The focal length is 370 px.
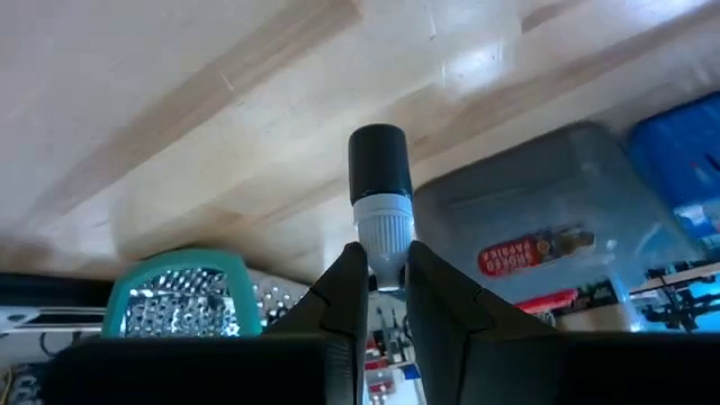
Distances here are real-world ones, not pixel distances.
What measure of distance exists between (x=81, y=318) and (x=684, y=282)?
310.7cm

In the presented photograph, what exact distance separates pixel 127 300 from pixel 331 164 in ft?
0.579

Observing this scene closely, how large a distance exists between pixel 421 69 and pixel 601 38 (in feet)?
0.245

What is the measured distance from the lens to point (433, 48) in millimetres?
133

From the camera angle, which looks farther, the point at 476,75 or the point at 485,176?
the point at 485,176

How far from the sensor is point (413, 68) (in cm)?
14.0

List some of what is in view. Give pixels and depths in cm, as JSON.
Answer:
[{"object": "grey tray", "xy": [540, 225], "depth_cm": 19.0}, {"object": "vial", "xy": [378, 203], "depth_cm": 10.2}]

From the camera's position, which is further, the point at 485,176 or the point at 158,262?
the point at 158,262

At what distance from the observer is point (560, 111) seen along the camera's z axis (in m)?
0.189

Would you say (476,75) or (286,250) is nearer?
(476,75)

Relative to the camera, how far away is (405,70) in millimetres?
140

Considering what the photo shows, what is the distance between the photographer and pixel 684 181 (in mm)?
186

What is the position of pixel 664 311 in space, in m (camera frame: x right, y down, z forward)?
(2.145, 0.772, 2.539)

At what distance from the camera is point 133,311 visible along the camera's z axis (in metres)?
0.245

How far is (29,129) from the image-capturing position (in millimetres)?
129

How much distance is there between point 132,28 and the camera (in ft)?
0.338

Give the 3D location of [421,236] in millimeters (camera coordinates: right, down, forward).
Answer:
(38, 22, 222)

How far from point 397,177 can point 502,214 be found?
0.119 metres
